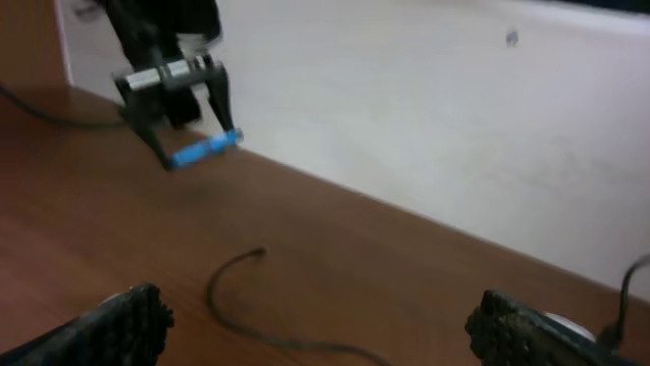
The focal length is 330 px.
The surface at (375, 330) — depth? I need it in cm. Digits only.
38

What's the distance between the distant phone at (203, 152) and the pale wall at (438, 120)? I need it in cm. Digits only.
41

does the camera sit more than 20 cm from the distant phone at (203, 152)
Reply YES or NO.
YES

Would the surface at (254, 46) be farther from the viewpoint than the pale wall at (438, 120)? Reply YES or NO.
YES

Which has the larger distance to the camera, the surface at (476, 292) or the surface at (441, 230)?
surface at (441, 230)

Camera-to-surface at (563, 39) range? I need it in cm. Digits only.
48

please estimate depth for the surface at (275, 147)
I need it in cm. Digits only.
73

